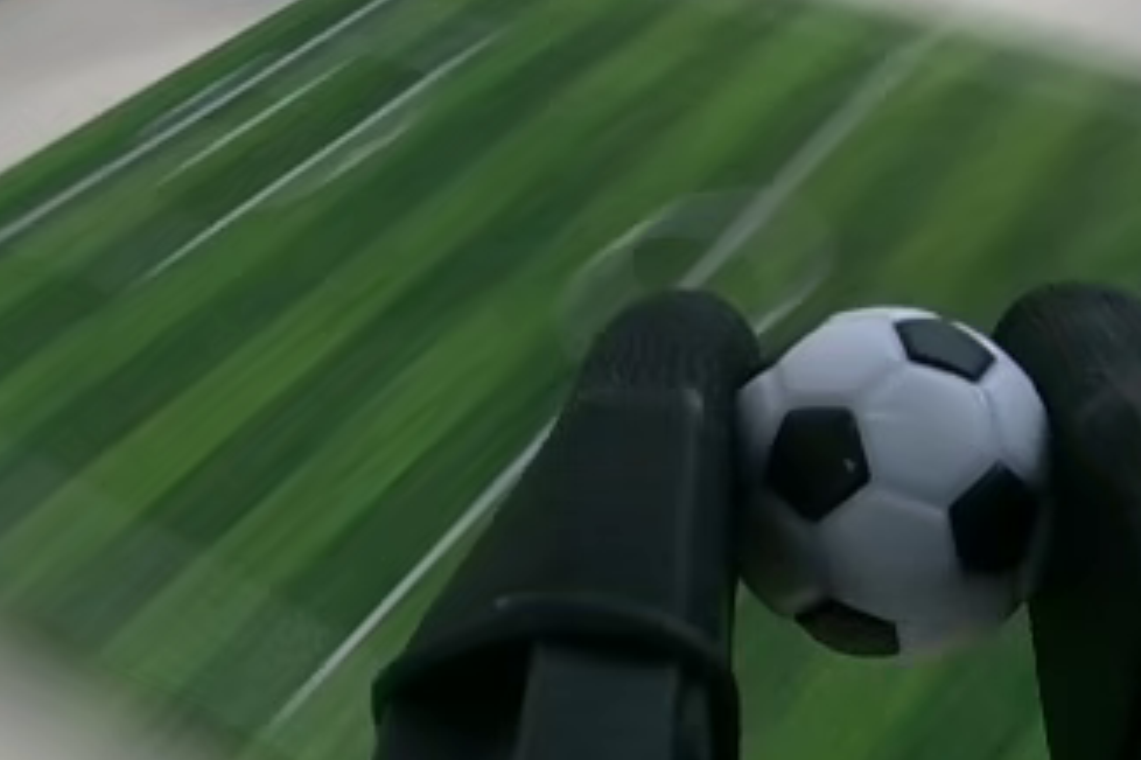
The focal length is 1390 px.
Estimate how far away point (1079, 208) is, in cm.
23.4
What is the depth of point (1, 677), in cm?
15.9
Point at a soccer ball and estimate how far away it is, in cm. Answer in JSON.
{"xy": [887, 478], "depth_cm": 8.0}
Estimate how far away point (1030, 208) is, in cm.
23.4
